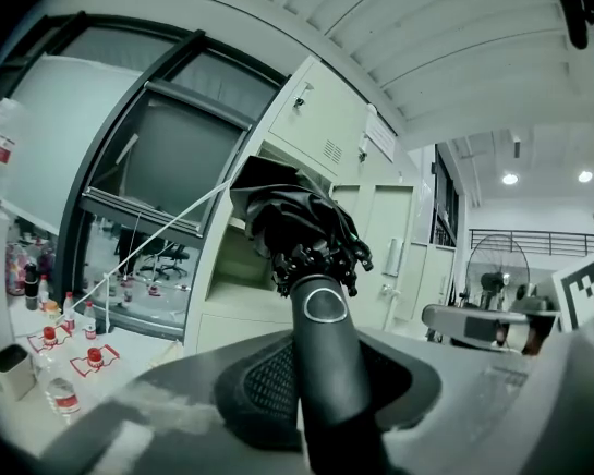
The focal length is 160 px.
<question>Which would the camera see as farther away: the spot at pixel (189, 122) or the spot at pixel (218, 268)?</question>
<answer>The spot at pixel (189, 122).</answer>
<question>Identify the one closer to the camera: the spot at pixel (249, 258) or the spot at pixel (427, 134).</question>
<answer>The spot at pixel (249, 258).</answer>
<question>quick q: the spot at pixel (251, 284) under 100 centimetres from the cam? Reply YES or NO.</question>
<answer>YES.</answer>
